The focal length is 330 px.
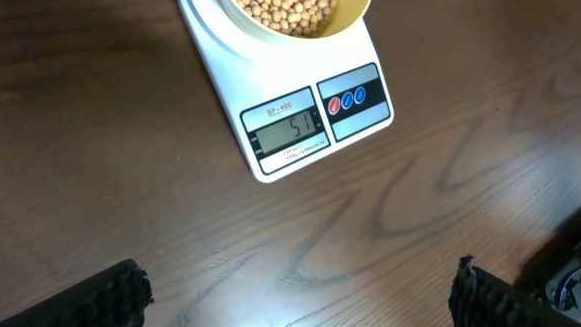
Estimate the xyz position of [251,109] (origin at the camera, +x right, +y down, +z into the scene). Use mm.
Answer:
(-31, -42, 260)

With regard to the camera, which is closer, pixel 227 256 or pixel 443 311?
pixel 227 256

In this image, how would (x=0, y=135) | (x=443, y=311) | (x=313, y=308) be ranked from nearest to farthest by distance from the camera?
(x=0, y=135), (x=313, y=308), (x=443, y=311)

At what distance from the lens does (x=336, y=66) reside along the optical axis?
28.8 centimetres

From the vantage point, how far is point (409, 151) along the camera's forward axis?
338mm

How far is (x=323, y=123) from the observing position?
286 mm

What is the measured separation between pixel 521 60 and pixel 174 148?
17.14 inches

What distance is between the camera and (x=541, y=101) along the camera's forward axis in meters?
0.418

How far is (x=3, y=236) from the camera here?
0.220 meters

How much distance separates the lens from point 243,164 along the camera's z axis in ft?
0.909

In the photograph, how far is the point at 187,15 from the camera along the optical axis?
24.9cm

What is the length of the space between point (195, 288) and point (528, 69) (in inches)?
18.57

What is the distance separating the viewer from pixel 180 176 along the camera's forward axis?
25.9cm

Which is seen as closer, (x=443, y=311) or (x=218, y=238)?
(x=218, y=238)

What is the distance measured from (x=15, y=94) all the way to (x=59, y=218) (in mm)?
89

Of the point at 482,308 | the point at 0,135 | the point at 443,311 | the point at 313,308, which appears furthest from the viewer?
the point at 443,311

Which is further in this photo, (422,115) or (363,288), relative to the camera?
(422,115)

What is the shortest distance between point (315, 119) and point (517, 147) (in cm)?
28.7

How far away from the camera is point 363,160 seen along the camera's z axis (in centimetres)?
31.7

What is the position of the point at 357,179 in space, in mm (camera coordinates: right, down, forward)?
(65, 15, 314)

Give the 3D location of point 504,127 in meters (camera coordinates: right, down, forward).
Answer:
(0.264, -0.044, 0.390)

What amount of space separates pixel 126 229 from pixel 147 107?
93mm

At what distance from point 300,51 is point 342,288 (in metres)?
0.216
